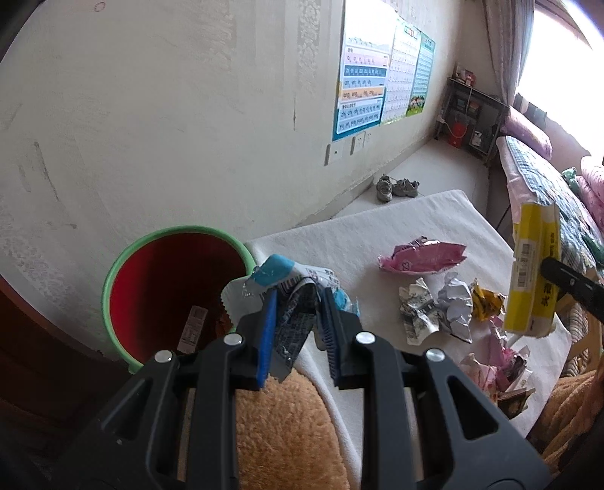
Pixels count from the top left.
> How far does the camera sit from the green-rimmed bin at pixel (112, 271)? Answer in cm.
26.8 cm.
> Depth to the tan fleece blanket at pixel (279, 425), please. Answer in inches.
5.4 in.
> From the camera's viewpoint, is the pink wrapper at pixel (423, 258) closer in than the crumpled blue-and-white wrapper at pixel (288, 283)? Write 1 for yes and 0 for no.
0
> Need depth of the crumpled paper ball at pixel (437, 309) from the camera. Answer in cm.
26.3 cm.
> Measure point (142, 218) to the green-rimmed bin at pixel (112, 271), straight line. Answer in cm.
17.2 cm.
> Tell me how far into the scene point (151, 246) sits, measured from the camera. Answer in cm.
33.5 cm.
